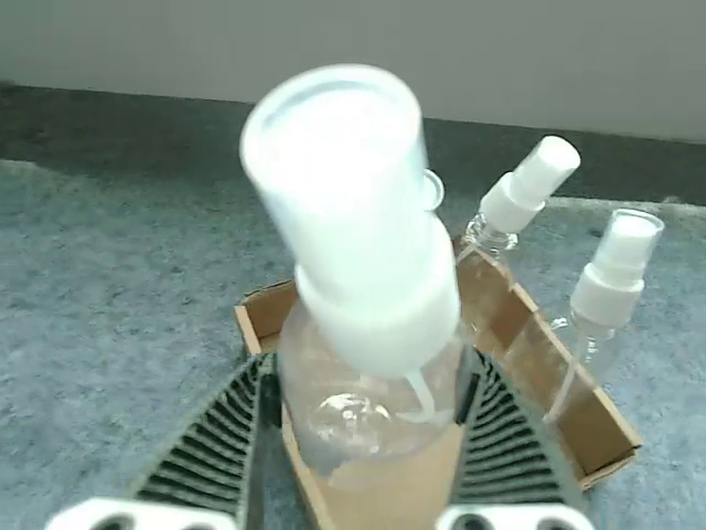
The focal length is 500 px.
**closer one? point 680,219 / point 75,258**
Point 75,258

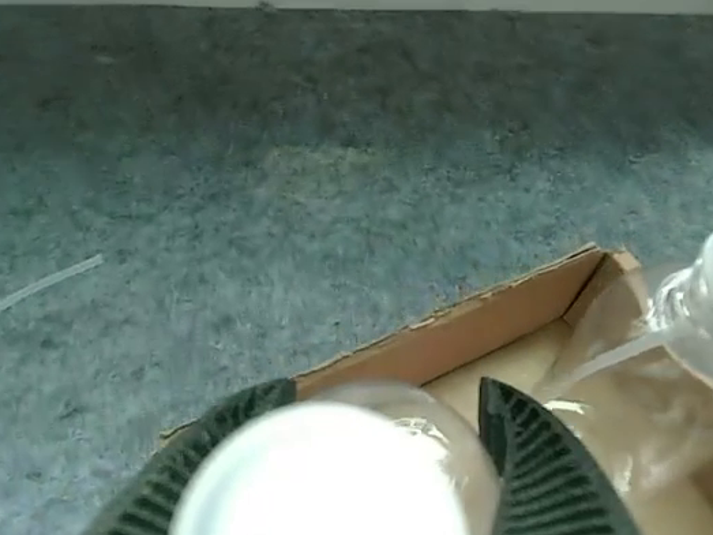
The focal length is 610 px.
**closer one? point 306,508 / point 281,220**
Point 306,508

